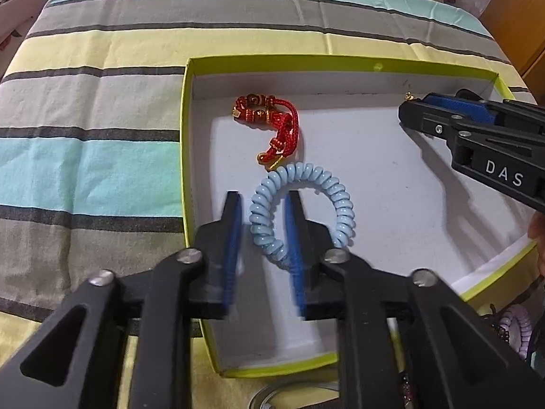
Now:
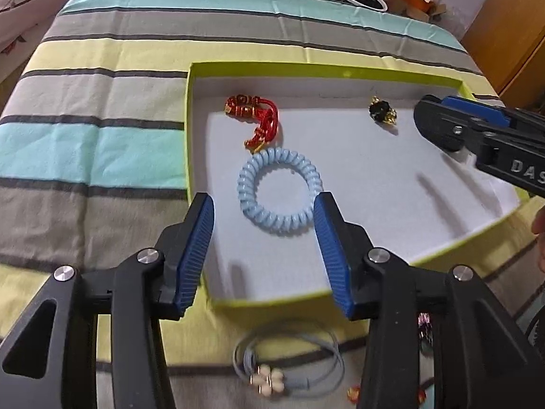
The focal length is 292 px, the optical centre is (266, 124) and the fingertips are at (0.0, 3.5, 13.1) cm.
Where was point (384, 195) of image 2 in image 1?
[419, 217]
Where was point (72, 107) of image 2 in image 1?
[52, 116]
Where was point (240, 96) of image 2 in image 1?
[251, 97]
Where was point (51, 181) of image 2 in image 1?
[29, 210]
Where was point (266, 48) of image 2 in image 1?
[280, 34]
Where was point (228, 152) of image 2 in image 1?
[239, 169]
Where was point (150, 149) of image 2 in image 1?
[143, 168]
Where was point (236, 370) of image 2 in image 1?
out of view
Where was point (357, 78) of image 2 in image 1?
[388, 72]
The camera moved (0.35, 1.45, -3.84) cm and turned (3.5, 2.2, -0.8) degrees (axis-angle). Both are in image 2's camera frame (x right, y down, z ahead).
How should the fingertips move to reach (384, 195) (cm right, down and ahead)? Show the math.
Same point in image 1: (419, 217)
Lens distortion: too large to triangulate
Estimated depth ≈ 19.1 cm
Right of the camera ≈ 8.4 cm
Down from the camera ≈ 5.1 cm
From the fingertips = (right, down, depth) − fingertips = (8.4, 5.1, 19.1) − (0.0, 3.5, 13.1) = (8.4, 1.6, 6.0) cm
Would the fingertips close on that exact spot? no
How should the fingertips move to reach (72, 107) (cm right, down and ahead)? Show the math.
Same point in image 1: (52, 116)
Lens distortion: too large to triangulate
Estimated depth ≈ 17.9 cm
Right of the camera ≈ -14.2 cm
Down from the camera ≈ -1.3 cm
From the fingertips = (right, down, depth) − fingertips = (-14.2, -1.3, 17.9) − (0.0, 3.5, 13.1) = (-14.2, -4.8, 4.8) cm
Would the fingertips close on that exact spot? no
